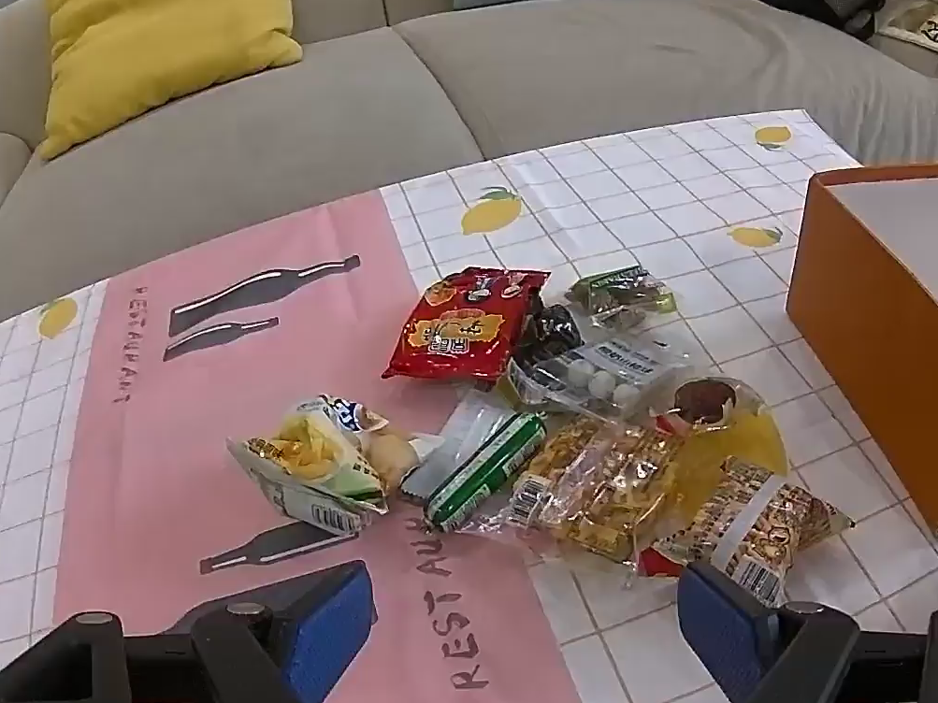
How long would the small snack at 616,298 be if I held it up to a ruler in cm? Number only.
6.1
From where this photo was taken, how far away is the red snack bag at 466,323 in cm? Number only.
46.4
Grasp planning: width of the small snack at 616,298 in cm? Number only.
4.0
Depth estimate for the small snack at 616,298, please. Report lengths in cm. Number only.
46.3
